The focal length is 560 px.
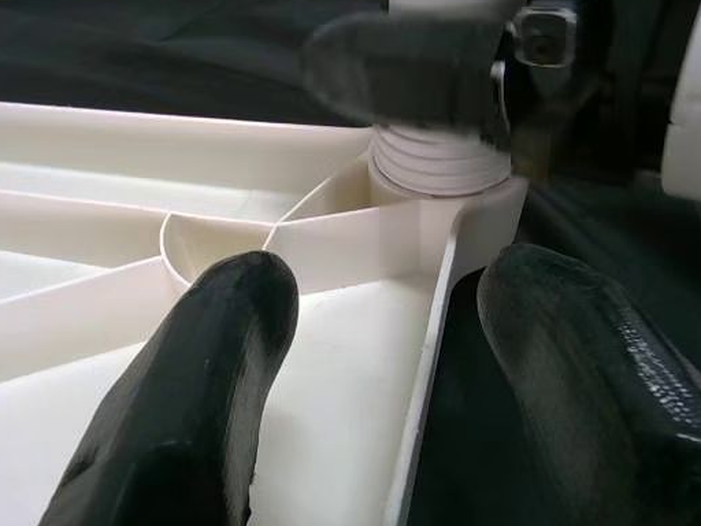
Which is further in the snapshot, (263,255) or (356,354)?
(356,354)

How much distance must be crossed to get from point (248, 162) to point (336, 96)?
0.086 metres

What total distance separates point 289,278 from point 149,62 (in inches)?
10.86

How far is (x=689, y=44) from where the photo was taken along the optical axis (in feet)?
0.330

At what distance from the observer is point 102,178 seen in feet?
0.803

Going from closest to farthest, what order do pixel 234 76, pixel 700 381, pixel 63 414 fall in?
1. pixel 700 381
2. pixel 63 414
3. pixel 234 76

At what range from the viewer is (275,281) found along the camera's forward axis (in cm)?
9.0

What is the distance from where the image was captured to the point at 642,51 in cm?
10.6

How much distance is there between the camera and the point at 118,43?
1.117ft

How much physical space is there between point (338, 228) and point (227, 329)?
0.107 meters

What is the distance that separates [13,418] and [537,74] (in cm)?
16.9

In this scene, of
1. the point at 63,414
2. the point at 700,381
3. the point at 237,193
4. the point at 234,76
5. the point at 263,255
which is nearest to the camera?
the point at 700,381

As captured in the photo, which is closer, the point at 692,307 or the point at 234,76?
the point at 692,307

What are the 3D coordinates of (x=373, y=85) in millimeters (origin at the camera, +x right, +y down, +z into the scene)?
(5, -43, 135)

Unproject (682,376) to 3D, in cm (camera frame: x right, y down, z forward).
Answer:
(3.7, 1.2, 6.2)

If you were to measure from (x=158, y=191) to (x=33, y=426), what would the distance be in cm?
10.9

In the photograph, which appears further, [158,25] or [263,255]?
[158,25]

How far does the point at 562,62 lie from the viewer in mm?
109

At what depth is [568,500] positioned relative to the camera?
70mm

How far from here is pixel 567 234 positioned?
0.724 ft

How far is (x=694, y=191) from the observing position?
4.47 inches

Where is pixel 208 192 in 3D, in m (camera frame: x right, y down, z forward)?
(-0.060, -0.030, 0.234)

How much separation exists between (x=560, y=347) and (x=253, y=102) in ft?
0.770
